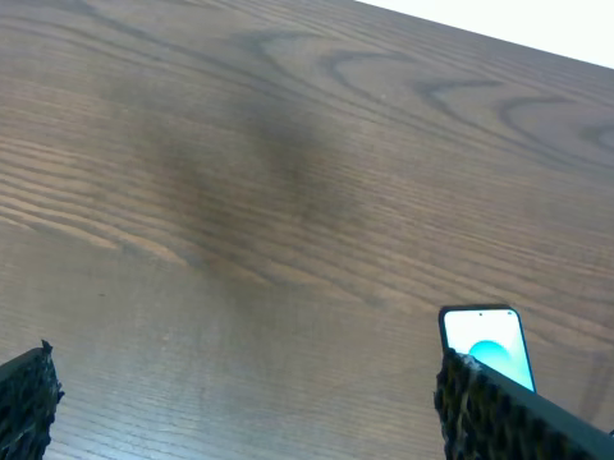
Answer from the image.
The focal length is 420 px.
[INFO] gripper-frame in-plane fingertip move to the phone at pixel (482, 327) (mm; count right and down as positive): 205, 169
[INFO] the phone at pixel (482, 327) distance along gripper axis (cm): 22
